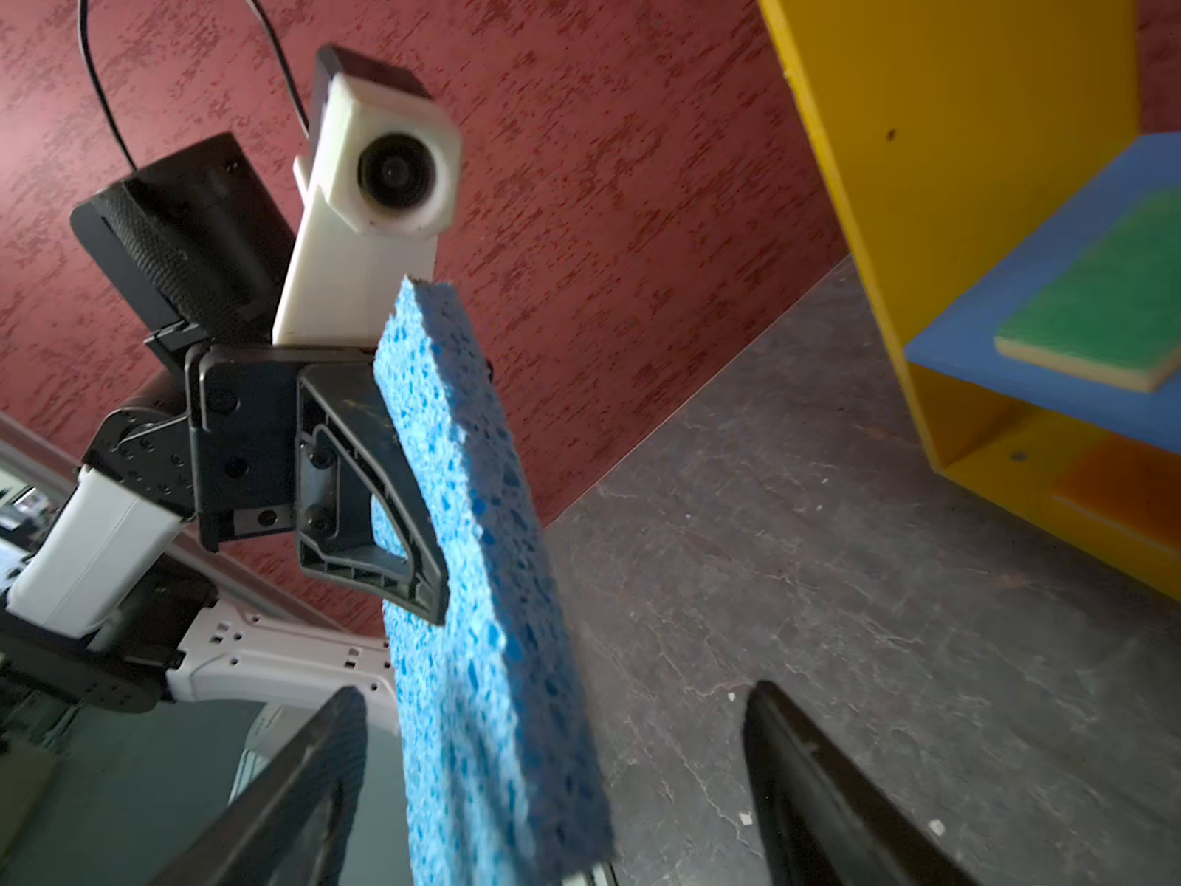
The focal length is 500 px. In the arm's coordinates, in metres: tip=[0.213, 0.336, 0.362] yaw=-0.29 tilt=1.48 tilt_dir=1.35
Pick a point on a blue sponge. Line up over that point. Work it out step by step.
Blue sponge: at (508, 807)
Going straight down, the gripper lands at: (540, 715)
Error right in the picture ~ 0.001 m
Error up in the picture ~ -0.017 m
Picture right, in the arm's axes = (cos(yaw), sin(yaw)) = (cos(-0.29), sin(-0.29)) = (0.958, -0.286)
Picture up, in the arm's axes = (-sin(yaw), cos(yaw)) = (0.286, 0.958)
Move = error right * picture right + error up * picture up = 0.001 * (0.958, -0.286) + (-0.017) * (0.286, 0.958) = (-0.004, -0.017) m
Target = tip + move = (0.213, 0.336) + (-0.004, -0.017) = (0.209, 0.319) m
Length of the move = sqrt((-0.004)**2 + (-0.017)**2) = 0.017 m
Already lined up (within 0.02 m)? 0.017 < 0.02, so yes
